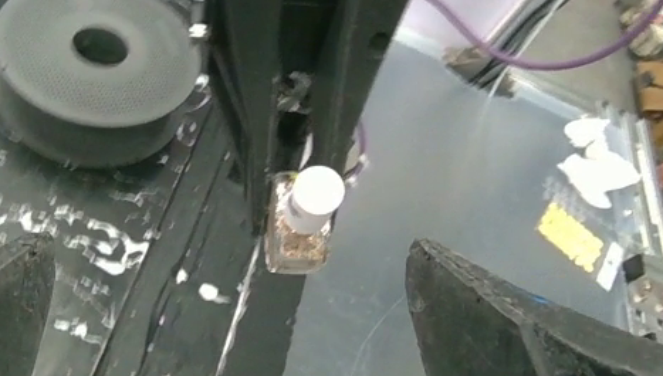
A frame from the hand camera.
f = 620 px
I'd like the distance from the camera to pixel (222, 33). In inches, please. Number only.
9.2

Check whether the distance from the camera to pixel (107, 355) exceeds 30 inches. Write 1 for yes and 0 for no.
0

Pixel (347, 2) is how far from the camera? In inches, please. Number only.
8.4

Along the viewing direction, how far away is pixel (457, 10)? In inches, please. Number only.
34.8

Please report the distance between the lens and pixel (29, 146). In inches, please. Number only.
21.5

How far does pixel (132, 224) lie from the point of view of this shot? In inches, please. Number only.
21.8

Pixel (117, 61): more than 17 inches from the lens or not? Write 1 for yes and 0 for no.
1

